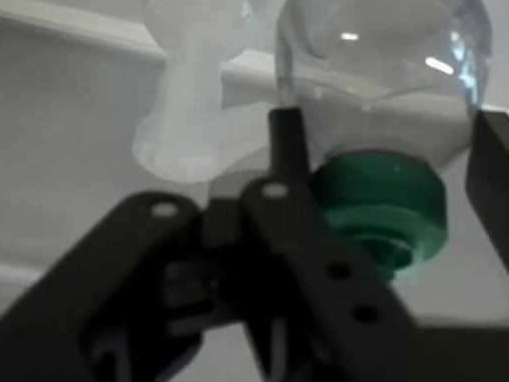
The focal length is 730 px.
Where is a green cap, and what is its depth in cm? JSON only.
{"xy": [376, 187], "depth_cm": 15.0}
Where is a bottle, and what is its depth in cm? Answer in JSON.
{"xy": [384, 19], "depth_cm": 16.7}
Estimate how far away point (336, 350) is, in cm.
8.1
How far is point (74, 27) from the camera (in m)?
0.291
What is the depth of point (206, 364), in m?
0.246
